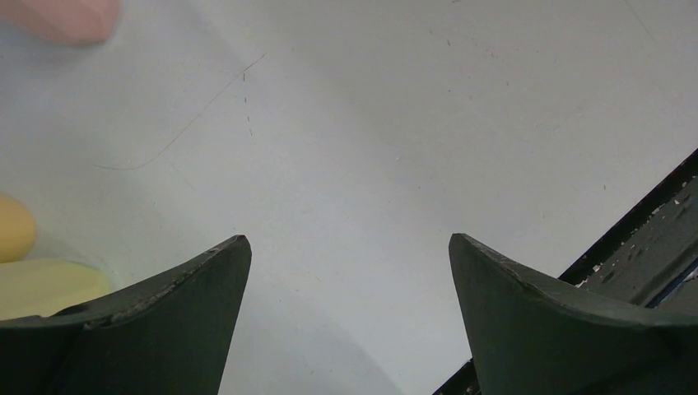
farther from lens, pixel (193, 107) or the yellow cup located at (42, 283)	pixel (193, 107)
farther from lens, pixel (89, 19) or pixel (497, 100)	pixel (497, 100)
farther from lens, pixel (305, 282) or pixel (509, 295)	pixel (305, 282)
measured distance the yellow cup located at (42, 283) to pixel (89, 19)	18.5 cm
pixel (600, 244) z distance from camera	31.2 cm
